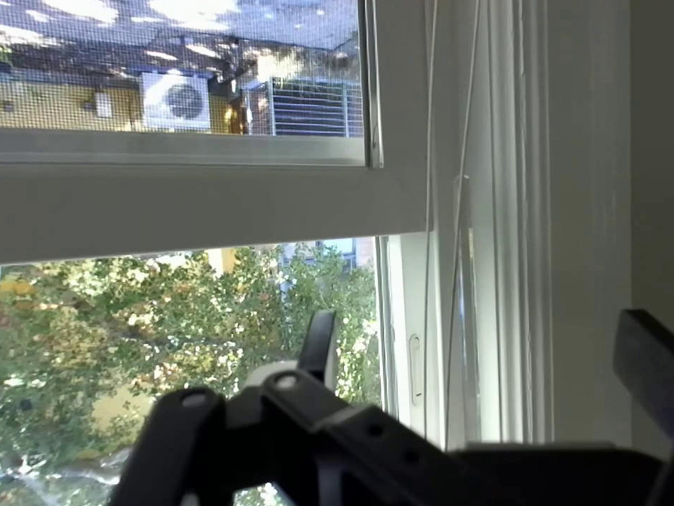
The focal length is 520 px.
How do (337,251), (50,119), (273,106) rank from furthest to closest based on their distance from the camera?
(337,251) → (273,106) → (50,119)

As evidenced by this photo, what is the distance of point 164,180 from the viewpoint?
248mm

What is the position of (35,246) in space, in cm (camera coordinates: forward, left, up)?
(22.5, 12.3, 0.3)

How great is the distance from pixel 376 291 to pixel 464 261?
7.3 cm

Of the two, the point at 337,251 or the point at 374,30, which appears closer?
the point at 374,30

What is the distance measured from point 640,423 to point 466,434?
14.0 cm

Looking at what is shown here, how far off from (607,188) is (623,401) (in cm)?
15.1

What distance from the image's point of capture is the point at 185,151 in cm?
27.9

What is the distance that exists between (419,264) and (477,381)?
0.087 meters

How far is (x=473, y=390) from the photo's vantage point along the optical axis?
33.8 cm

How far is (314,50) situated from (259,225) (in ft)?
0.389

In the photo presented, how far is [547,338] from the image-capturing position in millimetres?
317

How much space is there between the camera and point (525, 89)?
0.302 meters

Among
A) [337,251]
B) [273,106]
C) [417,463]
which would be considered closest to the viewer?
[417,463]

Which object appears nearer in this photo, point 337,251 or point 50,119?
point 50,119

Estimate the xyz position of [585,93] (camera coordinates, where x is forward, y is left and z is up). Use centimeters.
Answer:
(31.9, -15.8, 10.1)

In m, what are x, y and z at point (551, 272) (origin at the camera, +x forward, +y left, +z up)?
(0.313, -0.133, -0.012)

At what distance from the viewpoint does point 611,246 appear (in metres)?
0.336

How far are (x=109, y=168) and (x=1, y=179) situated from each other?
0.039 metres

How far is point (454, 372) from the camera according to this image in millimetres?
340

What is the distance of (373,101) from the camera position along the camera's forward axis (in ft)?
1.038

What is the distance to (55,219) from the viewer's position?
8.98 inches

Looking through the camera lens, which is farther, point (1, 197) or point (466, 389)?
point (466, 389)
